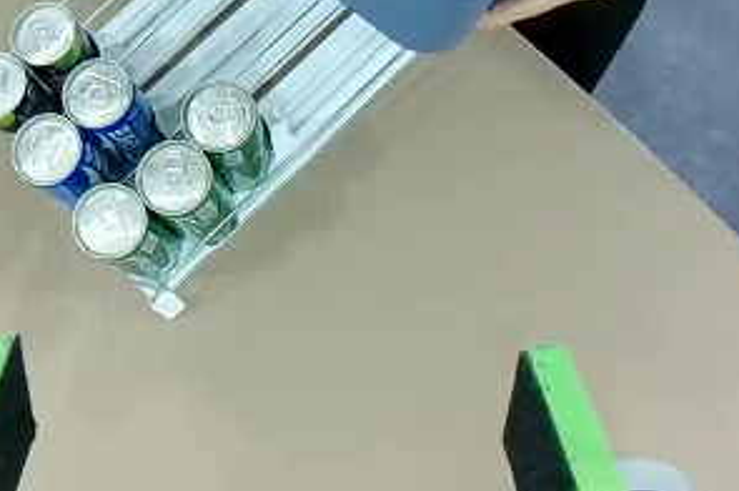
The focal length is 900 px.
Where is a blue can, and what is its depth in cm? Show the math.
Location: (101, 101)
Edge pixels: (85, 134), (139, 93)
Size in the image = sqrt((139 - 85)**2 + (134 - 93)**2) = 68 px
Physical size ~ 4.7 cm
Depth = focal length * physical size / size in the image = 900 * 4.7 / 68 = 62.2 cm
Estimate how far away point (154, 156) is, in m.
0.609
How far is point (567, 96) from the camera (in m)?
0.732
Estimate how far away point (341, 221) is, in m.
0.724
